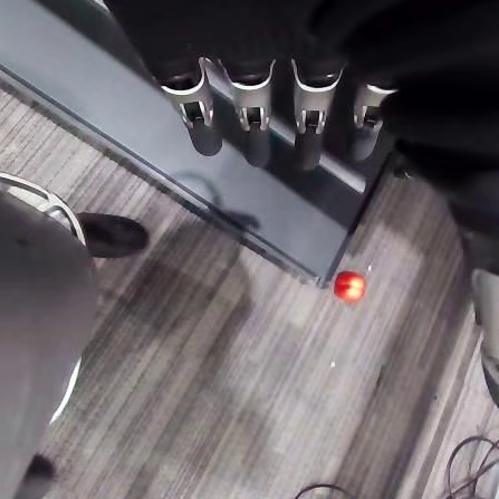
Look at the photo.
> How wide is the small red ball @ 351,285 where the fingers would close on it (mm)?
I'd estimate 64 millimeters.
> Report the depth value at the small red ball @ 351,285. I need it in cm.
Estimated at 63.9 centimeters.
